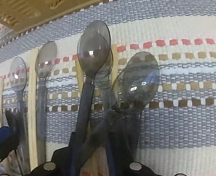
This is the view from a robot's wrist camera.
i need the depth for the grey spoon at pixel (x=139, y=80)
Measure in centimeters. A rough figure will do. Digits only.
14
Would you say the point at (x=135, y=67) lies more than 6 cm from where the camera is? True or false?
True.
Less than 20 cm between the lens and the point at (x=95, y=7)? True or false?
True.
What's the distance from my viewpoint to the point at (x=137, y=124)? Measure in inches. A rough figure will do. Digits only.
5
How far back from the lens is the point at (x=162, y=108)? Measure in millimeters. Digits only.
124
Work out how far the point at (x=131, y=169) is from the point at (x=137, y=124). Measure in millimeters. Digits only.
57
